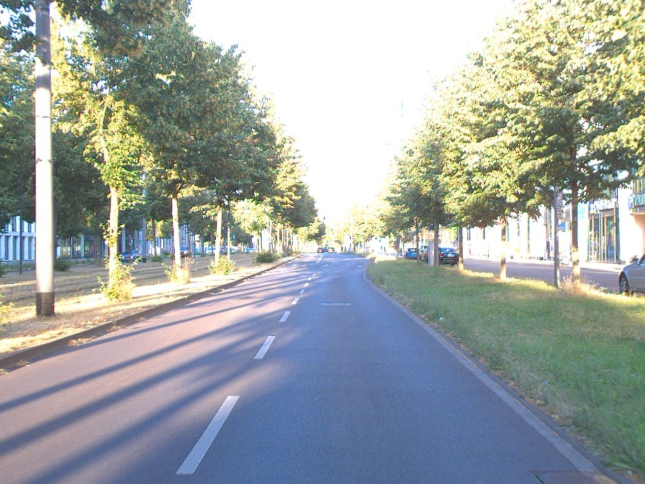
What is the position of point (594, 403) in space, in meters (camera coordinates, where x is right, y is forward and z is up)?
(2.61, 8.02, -1.47)

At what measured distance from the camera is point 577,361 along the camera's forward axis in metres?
10.8

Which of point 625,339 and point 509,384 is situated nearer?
point 509,384

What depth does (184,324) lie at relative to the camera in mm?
17947

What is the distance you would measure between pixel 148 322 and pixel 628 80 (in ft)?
36.6

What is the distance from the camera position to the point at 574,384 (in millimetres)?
8846

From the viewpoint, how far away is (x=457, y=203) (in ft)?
102

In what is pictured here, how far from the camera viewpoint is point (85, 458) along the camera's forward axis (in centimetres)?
650

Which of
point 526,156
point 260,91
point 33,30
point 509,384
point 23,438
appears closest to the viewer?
point 23,438

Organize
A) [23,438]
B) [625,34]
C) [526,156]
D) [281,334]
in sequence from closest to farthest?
1. [23,438]
2. [625,34]
3. [281,334]
4. [526,156]

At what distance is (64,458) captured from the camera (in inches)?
257

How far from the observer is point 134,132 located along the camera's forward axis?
2301 cm

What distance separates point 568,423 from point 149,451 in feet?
12.2

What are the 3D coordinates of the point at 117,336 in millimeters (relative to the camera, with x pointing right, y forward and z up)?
(-3720, 15509, -1635)

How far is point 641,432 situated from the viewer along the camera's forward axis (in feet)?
20.6

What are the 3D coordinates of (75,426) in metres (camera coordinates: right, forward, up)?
(-2.21, 7.64, -1.58)

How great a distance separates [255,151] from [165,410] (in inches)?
1262

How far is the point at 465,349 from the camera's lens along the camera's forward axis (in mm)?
13216

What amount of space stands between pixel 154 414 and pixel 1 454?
5.78ft

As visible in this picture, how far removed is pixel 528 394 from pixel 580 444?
6.52ft

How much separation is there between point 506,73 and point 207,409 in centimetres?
1493

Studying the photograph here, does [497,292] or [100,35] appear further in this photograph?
[497,292]
